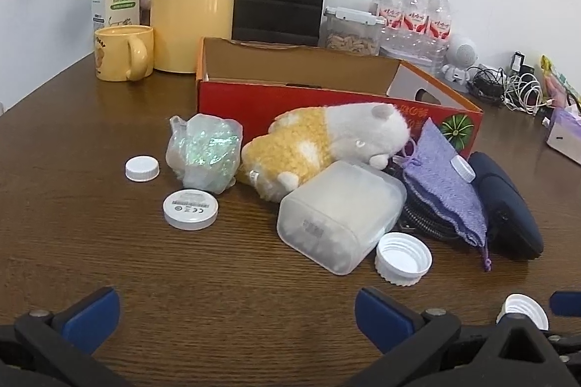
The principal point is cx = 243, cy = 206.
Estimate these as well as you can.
[request] xyz of the plush hamster relative to the camera, in centimeters, axes x right, y down, z forward.
[reply] 7.3, -4.6, 28.4
[request] Locate the purple pouch in 3D relative to the camera. Output x, y, z in centimeters, where the axes are x right, y down, z forward.
[reply] 16.8, -1.5, 26.8
[request] Write the position of the white disc relative to the camera as x, y, z, in centimeters, using the axes x right, y down, z forward.
[reply] -3.5, 0.7, 26.8
